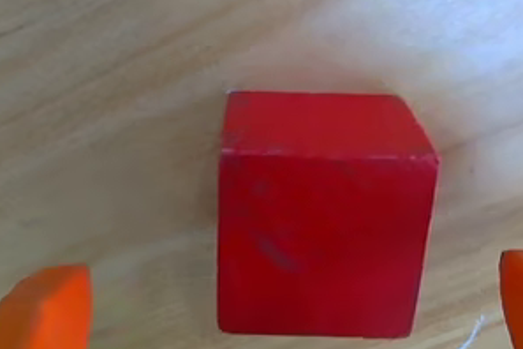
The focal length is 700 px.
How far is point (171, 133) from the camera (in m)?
0.165
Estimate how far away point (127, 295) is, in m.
0.187
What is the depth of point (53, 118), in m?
0.164
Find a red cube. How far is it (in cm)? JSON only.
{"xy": [328, 175], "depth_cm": 12.6}
